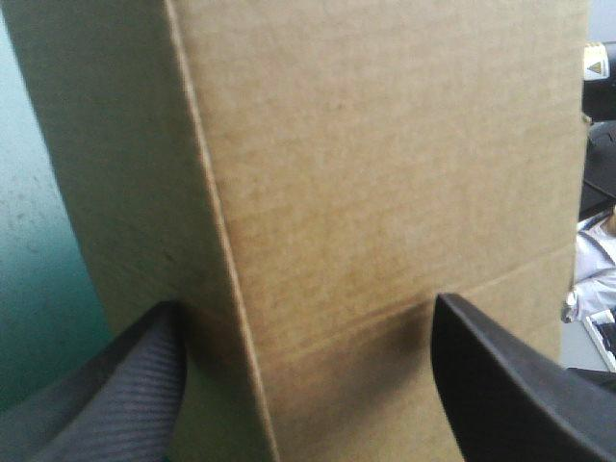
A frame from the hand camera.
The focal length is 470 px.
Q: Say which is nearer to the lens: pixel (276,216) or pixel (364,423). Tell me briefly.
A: Comparing pixel (276,216) and pixel (364,423), the smaller distance from the camera belongs to pixel (276,216).
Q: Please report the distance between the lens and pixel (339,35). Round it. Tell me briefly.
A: In camera coordinates, pixel (339,35) has a depth of 10 centimetres.
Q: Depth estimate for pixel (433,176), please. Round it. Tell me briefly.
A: The distance between the lens and pixel (433,176) is 12 centimetres.
